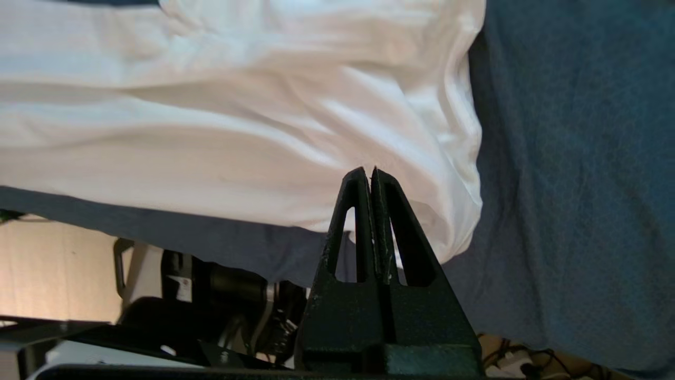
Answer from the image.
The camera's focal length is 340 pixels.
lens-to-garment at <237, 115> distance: 275 millimetres
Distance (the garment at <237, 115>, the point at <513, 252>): 260 millimetres
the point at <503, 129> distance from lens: 259 millimetres
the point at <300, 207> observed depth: 292 millimetres
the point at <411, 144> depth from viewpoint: 239 millimetres
